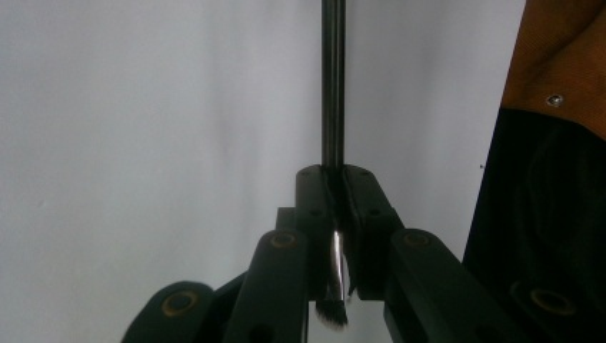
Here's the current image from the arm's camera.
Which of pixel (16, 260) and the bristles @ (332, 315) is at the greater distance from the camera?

pixel (16, 260)

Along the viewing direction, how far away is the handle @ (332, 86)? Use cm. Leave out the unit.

10.0

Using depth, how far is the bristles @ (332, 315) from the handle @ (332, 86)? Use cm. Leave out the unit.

7.0

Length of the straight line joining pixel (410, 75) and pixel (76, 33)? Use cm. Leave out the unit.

17.1

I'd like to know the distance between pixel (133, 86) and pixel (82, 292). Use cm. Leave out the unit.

10.6

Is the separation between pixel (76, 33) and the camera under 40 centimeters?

Yes.

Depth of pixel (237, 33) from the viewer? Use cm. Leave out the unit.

15.8

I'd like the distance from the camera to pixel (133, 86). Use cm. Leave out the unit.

15.3

